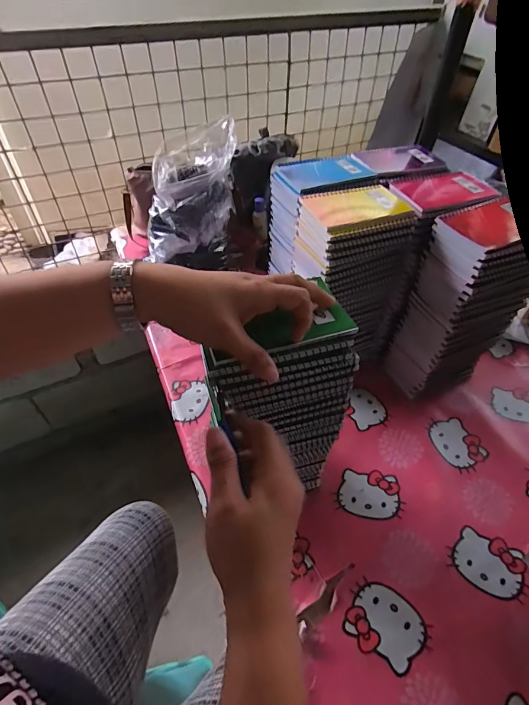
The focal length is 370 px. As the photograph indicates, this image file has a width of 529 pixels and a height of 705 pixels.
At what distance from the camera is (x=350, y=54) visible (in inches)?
37.71

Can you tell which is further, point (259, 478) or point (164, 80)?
point (164, 80)

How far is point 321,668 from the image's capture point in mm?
398

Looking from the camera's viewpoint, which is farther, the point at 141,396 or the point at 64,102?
the point at 141,396

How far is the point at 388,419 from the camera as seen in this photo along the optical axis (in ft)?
1.992

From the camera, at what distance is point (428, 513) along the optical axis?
1.657 ft

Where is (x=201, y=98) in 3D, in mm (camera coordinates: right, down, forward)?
(-146, -590, 868)

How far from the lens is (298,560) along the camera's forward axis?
18.34 inches

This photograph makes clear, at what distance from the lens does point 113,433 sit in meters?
1.310

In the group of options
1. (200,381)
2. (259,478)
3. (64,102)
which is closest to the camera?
(259,478)

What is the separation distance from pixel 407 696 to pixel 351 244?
50.3 cm

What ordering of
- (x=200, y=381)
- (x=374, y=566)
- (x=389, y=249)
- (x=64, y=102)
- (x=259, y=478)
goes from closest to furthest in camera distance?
(x=259, y=478)
(x=374, y=566)
(x=389, y=249)
(x=200, y=381)
(x=64, y=102)

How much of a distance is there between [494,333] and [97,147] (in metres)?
0.885

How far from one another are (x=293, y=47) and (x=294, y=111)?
0.442ft

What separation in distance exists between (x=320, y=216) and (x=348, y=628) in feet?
1.637

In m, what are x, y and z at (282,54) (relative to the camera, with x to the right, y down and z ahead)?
(0.043, -0.708, 0.888)

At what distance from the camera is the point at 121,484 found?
1.287m

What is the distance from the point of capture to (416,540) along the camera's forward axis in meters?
0.482

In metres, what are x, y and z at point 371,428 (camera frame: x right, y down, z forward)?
(0.171, 0.121, 0.594)

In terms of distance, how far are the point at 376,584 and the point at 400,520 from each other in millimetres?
88

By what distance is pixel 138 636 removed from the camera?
49.4 centimetres

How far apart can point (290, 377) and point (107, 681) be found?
0.416 metres

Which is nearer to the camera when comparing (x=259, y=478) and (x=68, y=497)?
(x=259, y=478)
